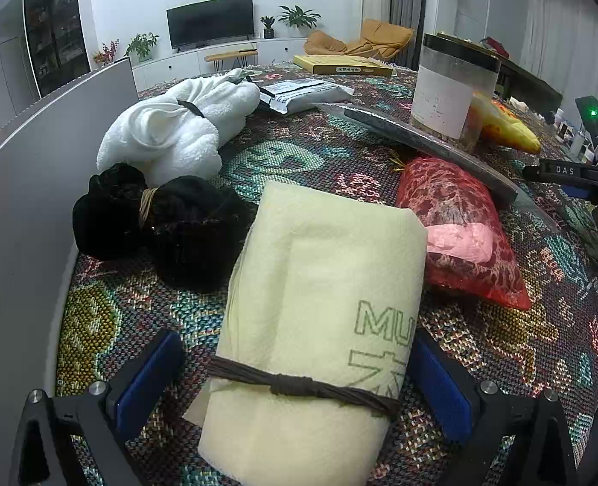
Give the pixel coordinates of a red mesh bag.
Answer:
(462,226)

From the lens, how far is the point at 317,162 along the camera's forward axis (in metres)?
0.225

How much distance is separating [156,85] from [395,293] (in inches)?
27.01

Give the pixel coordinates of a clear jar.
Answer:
(450, 85)

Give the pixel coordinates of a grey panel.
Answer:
(10, 217)

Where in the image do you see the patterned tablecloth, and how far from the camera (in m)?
[287, 162], 0.225 m

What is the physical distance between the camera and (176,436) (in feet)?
0.280

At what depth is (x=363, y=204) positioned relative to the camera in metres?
0.097

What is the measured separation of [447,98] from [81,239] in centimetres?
33.1

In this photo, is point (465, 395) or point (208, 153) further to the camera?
point (208, 153)

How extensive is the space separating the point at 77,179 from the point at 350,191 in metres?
0.224

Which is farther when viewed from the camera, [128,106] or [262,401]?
[128,106]

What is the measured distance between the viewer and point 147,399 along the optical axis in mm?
71

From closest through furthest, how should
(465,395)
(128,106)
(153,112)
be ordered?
(465,395)
(153,112)
(128,106)

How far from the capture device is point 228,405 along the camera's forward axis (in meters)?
0.071

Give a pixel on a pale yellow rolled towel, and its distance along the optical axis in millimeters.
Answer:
(313, 336), 76 millimeters

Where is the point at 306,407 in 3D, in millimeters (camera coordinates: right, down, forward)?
(2, 47, 66)

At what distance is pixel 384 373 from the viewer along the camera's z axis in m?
0.071

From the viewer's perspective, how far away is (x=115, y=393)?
2.28 inches

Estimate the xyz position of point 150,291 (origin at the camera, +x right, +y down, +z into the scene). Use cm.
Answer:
(-8.7, 2.8, 13.6)

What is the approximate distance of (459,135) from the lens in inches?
9.32

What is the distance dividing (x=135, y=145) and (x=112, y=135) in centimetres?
2.0

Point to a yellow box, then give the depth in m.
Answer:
[342, 64], 0.475 m
